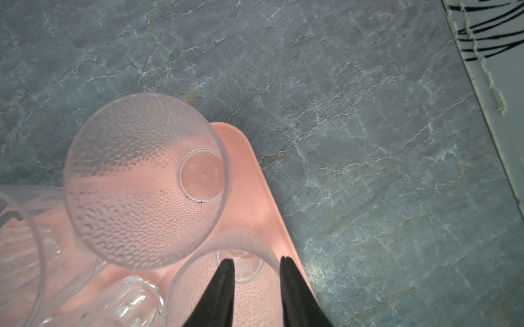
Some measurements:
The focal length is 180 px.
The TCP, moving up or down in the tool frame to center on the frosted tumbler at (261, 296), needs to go 0.092 m down.
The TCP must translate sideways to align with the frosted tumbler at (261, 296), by 0.006 m right.
